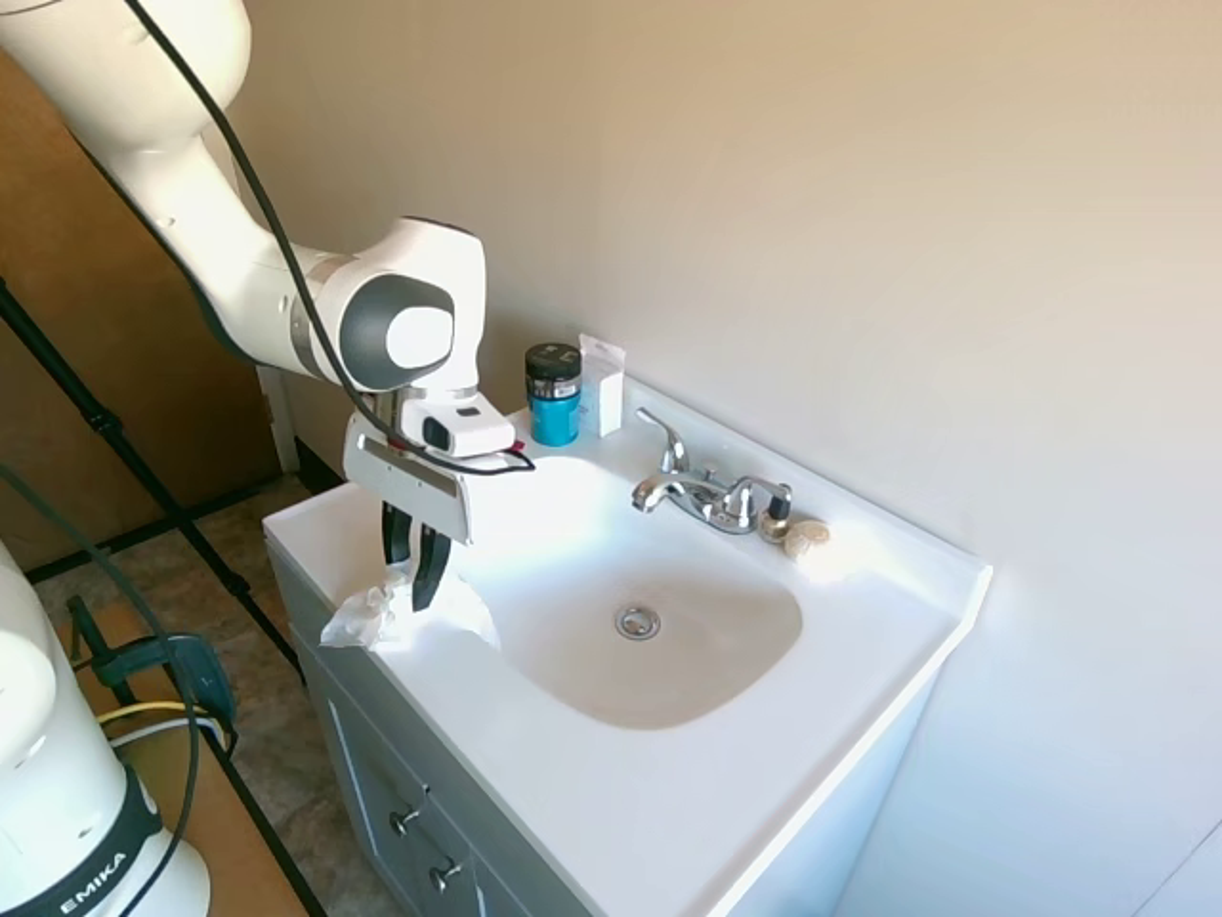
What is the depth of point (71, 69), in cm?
33.9
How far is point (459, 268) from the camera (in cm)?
59.5
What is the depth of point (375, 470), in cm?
70.0
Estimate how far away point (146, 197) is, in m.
0.47
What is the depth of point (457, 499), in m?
0.62
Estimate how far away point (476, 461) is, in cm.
61.4
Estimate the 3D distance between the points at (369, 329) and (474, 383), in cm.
15.0
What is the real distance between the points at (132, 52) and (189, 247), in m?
0.19
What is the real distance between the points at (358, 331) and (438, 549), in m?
0.24
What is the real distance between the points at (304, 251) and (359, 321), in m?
0.09
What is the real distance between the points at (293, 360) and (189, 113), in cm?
20.0
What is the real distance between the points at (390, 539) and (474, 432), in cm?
17.6
